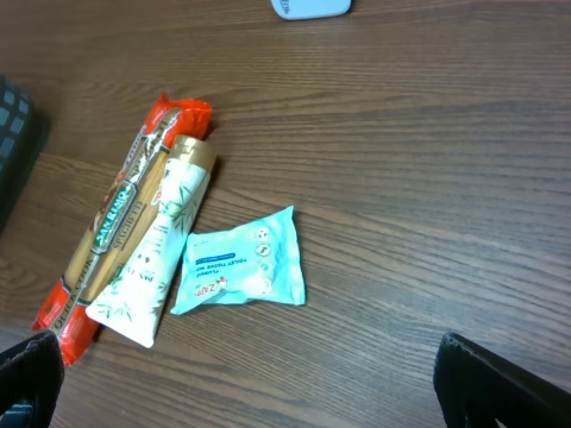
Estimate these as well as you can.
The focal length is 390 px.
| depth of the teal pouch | 340 mm |
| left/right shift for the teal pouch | Left 6 mm |
